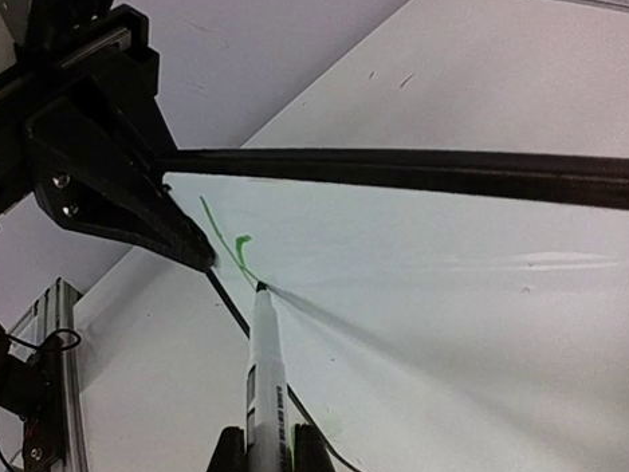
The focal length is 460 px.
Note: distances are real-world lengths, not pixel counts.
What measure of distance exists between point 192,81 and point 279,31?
136 mm

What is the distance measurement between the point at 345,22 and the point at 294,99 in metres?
0.137

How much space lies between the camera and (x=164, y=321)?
46.2cm

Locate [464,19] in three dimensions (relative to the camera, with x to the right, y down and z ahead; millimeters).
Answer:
(191, -264, 510)

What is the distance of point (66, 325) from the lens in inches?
21.74

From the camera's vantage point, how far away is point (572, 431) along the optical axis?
21.0 cm

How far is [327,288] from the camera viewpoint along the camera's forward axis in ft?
0.405

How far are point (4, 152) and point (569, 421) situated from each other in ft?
0.959

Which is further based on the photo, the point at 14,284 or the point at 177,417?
the point at 14,284

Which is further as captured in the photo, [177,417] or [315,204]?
[177,417]

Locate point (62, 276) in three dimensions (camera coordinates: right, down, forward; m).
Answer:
(-0.365, 0.064, 0.603)

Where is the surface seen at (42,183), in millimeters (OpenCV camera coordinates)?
(-107, -20, 160)

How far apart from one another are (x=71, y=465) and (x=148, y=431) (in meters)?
0.107

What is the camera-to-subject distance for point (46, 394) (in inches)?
17.77

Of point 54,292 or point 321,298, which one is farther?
point 54,292

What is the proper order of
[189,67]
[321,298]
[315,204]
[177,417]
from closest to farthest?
[315,204], [321,298], [177,417], [189,67]

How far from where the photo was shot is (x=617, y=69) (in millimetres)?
333

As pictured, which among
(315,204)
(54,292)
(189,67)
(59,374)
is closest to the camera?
(315,204)

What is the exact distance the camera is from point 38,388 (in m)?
0.444

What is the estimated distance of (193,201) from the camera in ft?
0.459

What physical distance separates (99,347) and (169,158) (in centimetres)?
44.4

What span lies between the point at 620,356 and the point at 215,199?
0.234m

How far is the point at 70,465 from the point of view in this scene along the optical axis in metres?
0.380
